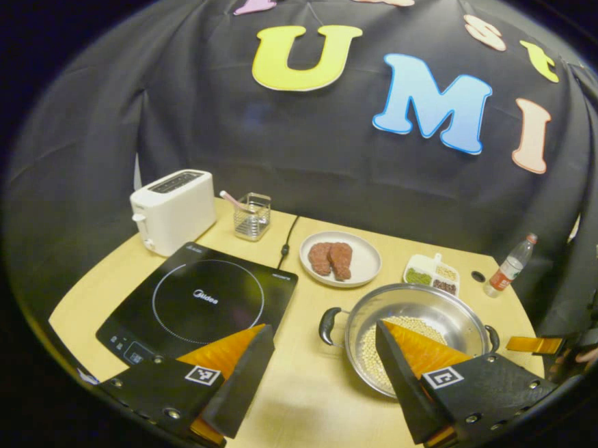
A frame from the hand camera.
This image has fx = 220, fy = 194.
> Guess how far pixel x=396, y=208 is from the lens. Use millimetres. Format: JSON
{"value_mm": 692}
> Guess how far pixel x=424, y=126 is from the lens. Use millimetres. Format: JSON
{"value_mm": 519}
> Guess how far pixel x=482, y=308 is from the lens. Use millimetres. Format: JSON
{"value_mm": 398}
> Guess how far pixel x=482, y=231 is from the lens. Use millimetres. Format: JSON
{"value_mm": 616}
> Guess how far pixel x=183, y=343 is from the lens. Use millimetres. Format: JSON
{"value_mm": 255}
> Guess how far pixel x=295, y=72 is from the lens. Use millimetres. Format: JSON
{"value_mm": 534}
